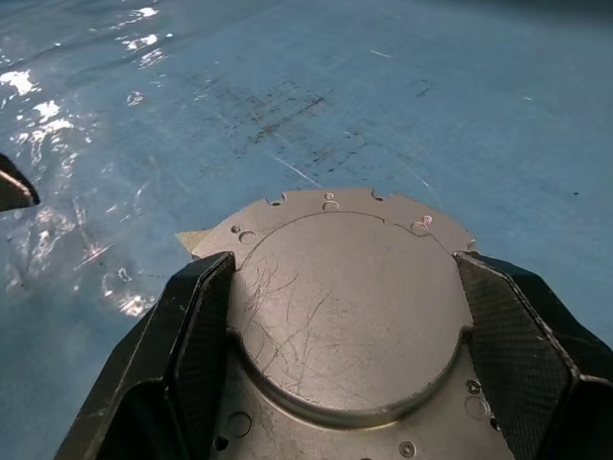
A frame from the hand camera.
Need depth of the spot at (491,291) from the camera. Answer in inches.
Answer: 3.3 inches
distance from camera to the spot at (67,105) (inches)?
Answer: 11.4 inches
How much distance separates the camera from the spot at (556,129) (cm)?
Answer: 18.6 centimeters
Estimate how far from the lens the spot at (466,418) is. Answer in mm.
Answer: 78 millimeters
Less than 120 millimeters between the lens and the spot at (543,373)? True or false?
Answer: true
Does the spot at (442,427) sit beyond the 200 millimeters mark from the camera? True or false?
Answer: false
